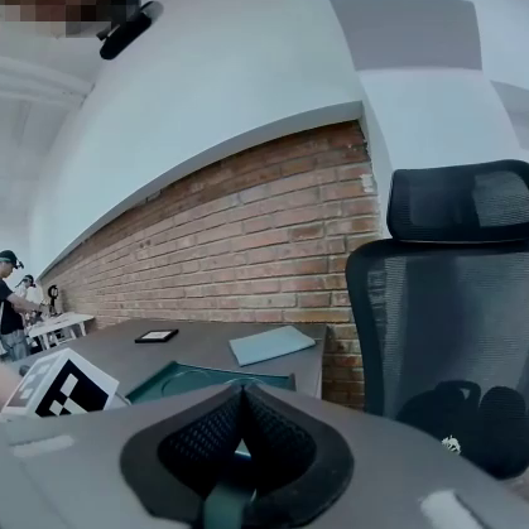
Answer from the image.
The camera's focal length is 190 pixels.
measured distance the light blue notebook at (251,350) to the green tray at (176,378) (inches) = 9.7
